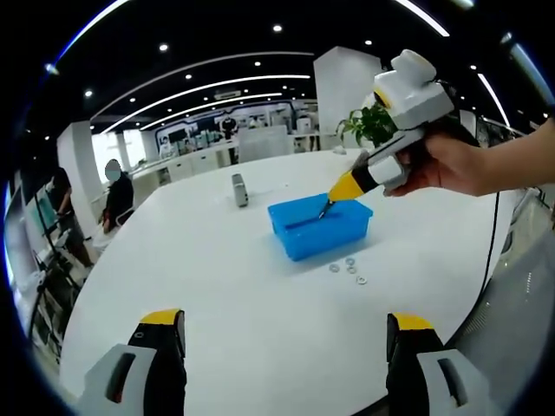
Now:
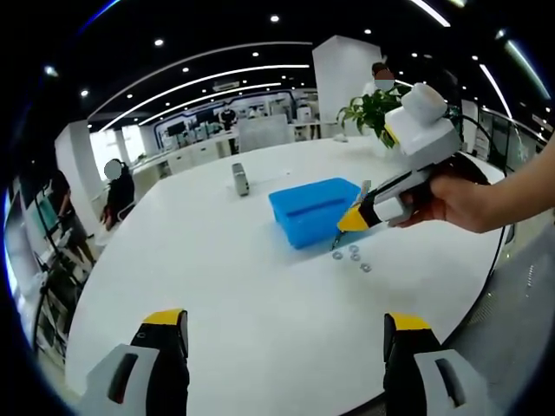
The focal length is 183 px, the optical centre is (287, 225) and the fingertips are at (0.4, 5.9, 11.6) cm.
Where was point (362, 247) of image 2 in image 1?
[358, 260]
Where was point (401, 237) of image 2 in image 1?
[397, 249]
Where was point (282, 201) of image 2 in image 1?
[280, 213]
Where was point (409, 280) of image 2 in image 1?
[406, 294]
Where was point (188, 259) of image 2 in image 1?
[186, 266]
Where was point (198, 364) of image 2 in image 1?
[195, 366]
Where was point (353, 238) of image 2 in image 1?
[349, 251]
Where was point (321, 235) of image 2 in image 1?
[318, 247]
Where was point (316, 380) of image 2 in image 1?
[315, 387]
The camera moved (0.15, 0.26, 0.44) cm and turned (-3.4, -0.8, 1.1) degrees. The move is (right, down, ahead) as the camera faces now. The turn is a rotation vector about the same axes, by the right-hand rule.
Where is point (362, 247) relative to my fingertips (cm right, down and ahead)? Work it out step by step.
In image 1: (358, 260)
Lens distortion: small
With the camera's turn undone = (358, 260) rotated by (3.4, 0.8, -1.1) degrees = (361, 248)
Shift in x = 361 − 362 = -1 px, too small to triangulate
Estimated depth ≈ 27.5 cm
Right of the camera ≈ 11.9 cm
Down from the camera ≈ 3.6 cm
From the fingertips = (right, down, depth) − fingertips = (11.9, 3.6, 27.5) − (0.4, 5.9, 11.6) = (11.5, -2.3, 15.9) cm
Between the fingers? no
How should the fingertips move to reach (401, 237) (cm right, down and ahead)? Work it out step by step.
In image 1: (397, 249)
Lens distortion: too large to triangulate
Estimated depth ≈ 28.0 cm
Right of the camera ≈ 20.0 cm
Down from the camera ≈ 2.1 cm
From the fingertips = (right, down, depth) − fingertips = (20.0, 2.1, 28.0) − (0.4, 5.9, 11.6) = (19.6, -3.8, 16.4) cm
Between the fingers? no
